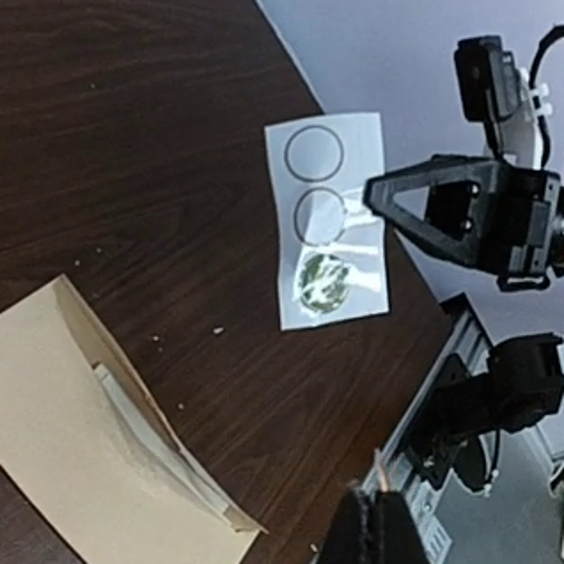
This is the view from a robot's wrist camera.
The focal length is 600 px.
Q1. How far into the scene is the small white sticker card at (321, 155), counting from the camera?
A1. Roughly 0.32 m

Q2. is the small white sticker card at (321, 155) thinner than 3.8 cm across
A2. No

